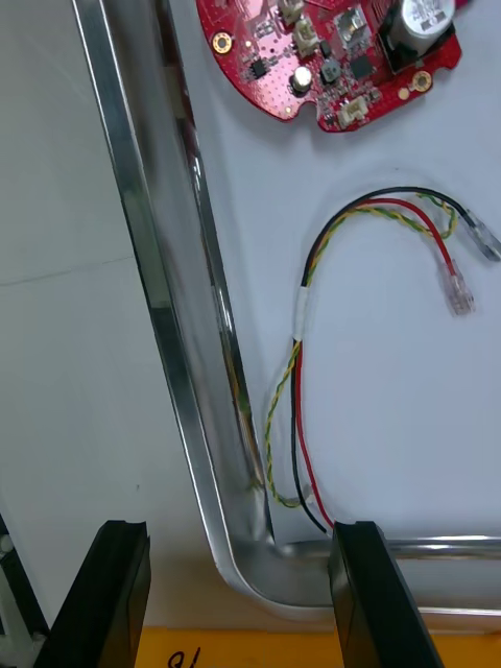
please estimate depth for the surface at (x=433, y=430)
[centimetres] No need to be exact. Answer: 18 centimetres
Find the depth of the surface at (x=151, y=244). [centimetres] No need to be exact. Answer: 15 centimetres
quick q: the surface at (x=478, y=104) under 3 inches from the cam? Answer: No
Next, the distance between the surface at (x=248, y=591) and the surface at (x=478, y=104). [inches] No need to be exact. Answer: 9 inches
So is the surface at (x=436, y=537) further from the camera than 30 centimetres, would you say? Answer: No
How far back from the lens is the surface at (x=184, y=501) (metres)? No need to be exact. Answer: 0.22 metres
